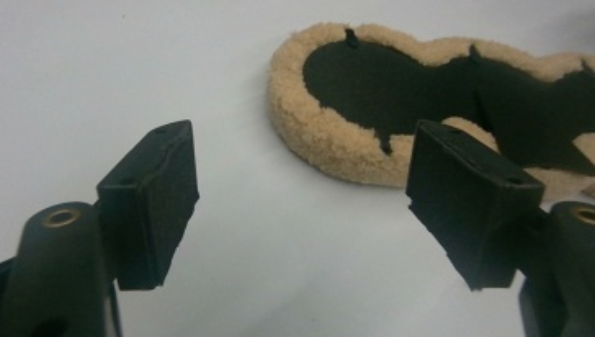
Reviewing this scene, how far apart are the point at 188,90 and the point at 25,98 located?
0.312ft

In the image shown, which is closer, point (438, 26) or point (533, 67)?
point (533, 67)

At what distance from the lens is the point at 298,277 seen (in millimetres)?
164

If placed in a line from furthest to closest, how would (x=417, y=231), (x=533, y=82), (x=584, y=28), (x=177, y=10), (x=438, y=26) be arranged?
1. (x=584, y=28)
2. (x=438, y=26)
3. (x=177, y=10)
4. (x=533, y=82)
5. (x=417, y=231)

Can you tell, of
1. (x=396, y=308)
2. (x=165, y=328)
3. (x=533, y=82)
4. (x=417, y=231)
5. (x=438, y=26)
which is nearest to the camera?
(x=165, y=328)

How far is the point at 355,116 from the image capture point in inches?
7.82

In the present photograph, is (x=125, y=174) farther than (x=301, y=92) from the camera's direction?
No

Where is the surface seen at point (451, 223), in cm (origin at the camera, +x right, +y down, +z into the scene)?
(3.9, 1.4, 9.1)

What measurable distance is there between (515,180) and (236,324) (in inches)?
4.60

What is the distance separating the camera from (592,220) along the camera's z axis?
0.239 ft

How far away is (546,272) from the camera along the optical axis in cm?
7.0

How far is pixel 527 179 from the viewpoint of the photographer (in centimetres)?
7.7

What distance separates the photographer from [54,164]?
178 mm

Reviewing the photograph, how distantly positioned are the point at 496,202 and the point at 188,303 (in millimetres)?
123

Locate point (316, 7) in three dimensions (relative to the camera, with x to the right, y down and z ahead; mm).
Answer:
(17, -149, 325)

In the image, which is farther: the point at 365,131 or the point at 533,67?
the point at 533,67

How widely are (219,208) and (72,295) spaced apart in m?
0.123

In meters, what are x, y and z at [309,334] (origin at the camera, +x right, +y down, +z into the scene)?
(0.005, 0.069, 0.149)

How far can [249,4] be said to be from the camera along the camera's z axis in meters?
0.311

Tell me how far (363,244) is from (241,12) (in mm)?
225

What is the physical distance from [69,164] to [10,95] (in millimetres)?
69

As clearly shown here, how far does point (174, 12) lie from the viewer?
0.283 m

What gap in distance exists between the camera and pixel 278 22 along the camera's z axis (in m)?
0.298
